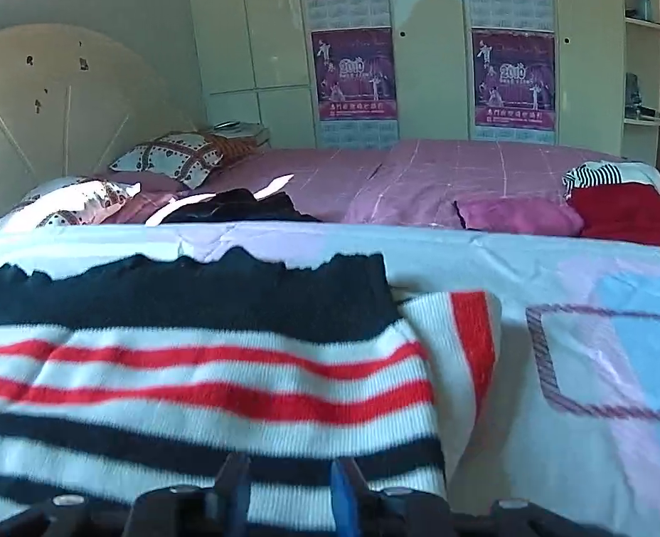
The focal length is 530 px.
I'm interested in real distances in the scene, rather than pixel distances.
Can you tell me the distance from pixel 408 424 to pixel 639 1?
2950mm

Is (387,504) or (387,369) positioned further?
(387,369)

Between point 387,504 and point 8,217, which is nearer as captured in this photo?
point 387,504

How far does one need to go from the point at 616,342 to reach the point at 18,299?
41.2cm

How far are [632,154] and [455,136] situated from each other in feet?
3.257

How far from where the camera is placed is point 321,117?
2.571 m

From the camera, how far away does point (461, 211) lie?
1140 millimetres

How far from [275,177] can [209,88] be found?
3.722ft

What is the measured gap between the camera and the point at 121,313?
1.009ft

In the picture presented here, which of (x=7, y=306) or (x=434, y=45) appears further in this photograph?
(x=434, y=45)

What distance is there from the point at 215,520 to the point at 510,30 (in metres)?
2.524

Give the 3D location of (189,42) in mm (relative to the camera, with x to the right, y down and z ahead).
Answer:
(-685, -1169, 2470)

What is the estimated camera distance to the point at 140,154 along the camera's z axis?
1841 mm

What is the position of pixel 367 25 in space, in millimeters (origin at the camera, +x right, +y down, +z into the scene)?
(187, -1150, 2318)

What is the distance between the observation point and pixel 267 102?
2.597 m

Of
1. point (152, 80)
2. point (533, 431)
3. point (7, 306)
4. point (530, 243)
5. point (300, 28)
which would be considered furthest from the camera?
point (300, 28)

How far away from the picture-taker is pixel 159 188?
165.6 centimetres

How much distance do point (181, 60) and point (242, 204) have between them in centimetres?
171.4

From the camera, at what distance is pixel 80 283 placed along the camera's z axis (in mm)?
376

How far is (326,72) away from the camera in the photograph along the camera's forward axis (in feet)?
8.090

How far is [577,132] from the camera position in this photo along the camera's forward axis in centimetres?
227.9

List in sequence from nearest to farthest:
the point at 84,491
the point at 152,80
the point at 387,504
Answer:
the point at 387,504, the point at 84,491, the point at 152,80

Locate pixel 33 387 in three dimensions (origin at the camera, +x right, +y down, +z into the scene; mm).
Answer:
(-155, 59, 242)
